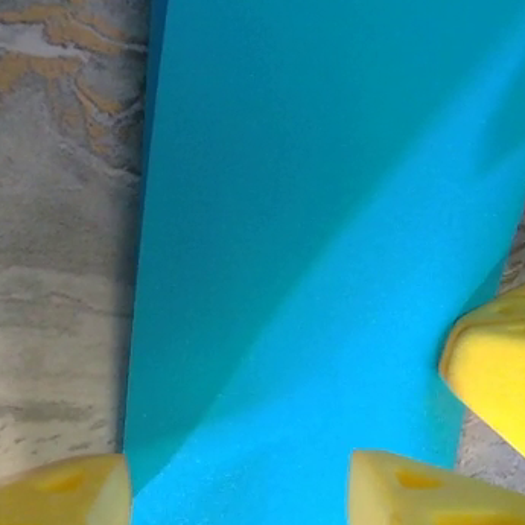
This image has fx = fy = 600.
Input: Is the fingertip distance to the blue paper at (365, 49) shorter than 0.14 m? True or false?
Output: true
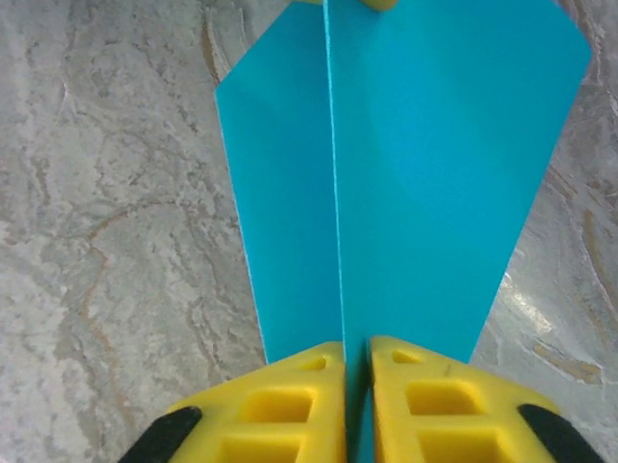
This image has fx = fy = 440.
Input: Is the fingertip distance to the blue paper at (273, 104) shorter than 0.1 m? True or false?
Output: true
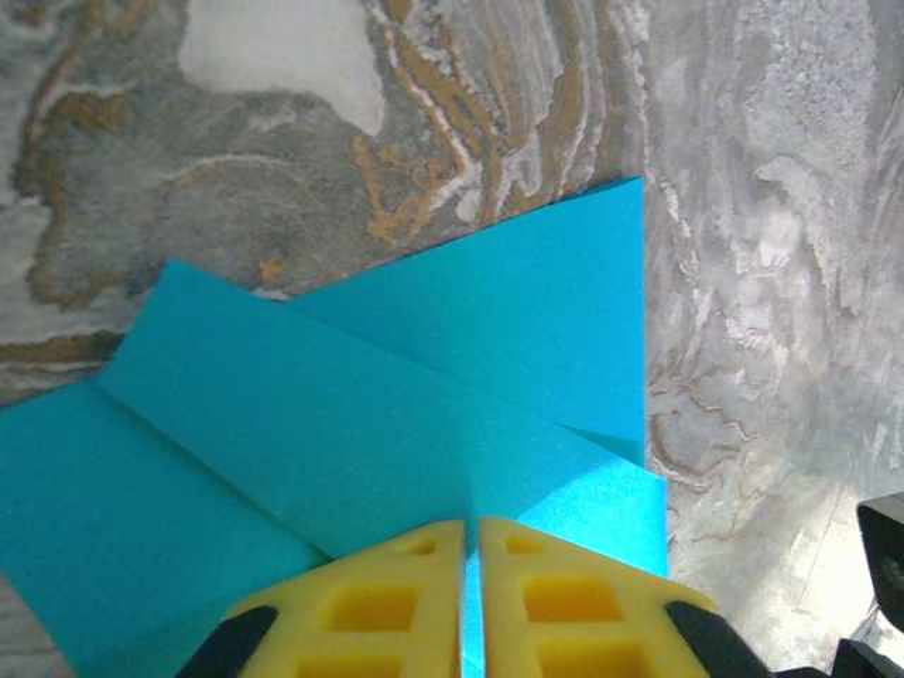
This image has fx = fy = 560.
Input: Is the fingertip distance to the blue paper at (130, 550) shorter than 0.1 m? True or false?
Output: true
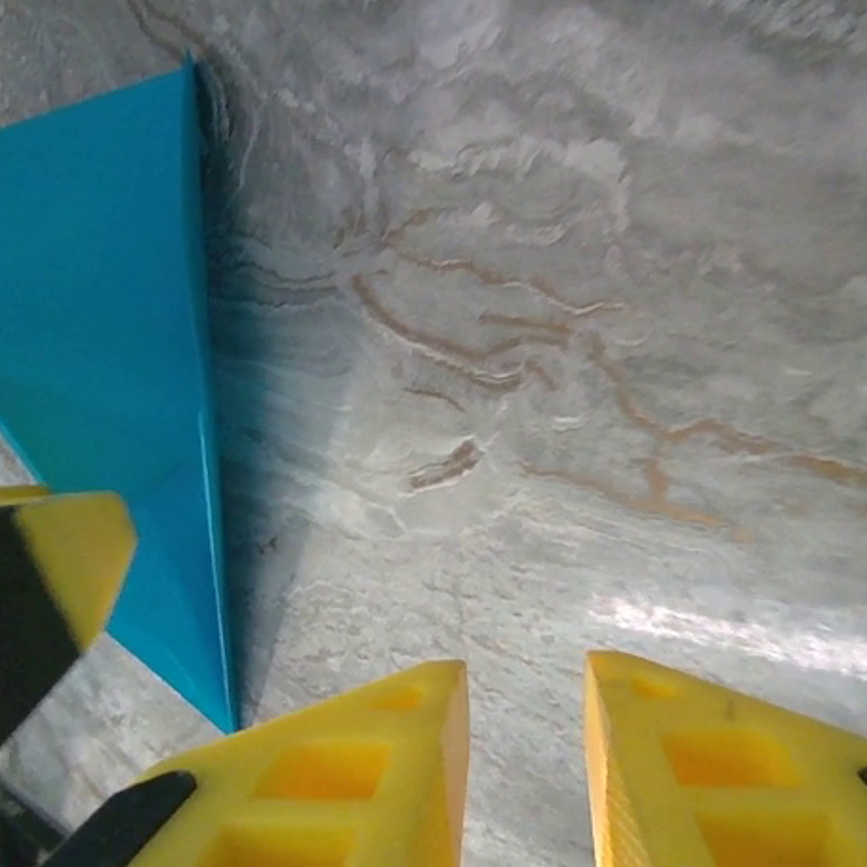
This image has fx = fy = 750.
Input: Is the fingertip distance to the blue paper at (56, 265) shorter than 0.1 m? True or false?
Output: false
